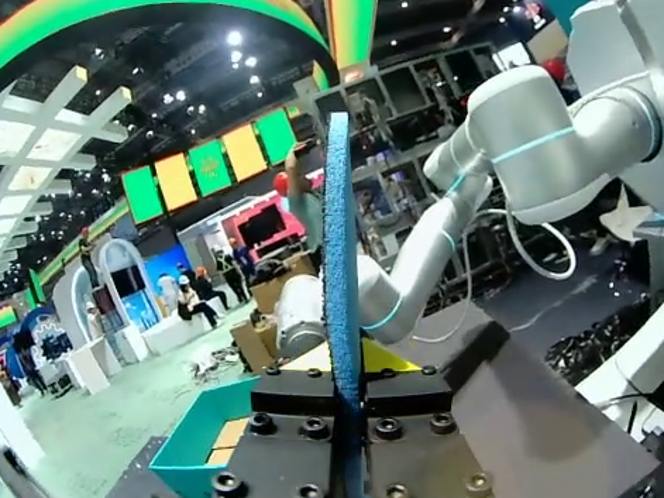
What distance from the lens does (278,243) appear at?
6650 mm

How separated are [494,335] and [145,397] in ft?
13.94

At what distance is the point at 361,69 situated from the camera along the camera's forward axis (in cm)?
583.7

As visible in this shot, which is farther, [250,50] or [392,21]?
[392,21]

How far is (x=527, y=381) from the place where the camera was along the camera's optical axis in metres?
0.48

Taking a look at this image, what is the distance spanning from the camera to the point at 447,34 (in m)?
5.69

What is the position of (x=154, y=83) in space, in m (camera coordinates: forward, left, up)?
(4.486, 3.641, 3.145)

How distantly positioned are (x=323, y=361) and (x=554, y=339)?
6.095ft

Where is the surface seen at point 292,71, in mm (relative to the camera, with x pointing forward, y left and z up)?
(6081, 1025, 4121)

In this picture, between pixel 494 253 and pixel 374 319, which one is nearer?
pixel 374 319

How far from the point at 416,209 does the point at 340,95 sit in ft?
3.61

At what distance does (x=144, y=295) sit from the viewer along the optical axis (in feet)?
18.08

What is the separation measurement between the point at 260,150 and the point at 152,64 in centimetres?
342.5

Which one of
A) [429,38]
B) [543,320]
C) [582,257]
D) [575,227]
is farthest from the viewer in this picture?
[429,38]

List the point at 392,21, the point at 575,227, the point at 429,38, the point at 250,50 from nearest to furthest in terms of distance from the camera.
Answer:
the point at 575,227 < the point at 250,50 < the point at 392,21 < the point at 429,38

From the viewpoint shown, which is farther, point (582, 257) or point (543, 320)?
point (582, 257)

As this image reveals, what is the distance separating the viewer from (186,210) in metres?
6.76

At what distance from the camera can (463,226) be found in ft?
1.66

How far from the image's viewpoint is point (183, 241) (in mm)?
6635

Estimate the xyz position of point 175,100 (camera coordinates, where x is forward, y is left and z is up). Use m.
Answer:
(5.353, 3.555, 3.156)

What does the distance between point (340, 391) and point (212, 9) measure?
16.932ft

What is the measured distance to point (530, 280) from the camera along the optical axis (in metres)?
2.11

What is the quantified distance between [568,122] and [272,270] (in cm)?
307.2
